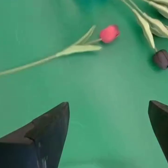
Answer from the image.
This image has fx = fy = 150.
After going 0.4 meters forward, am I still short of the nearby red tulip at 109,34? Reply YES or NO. NO
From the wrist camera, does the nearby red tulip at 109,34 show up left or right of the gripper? right
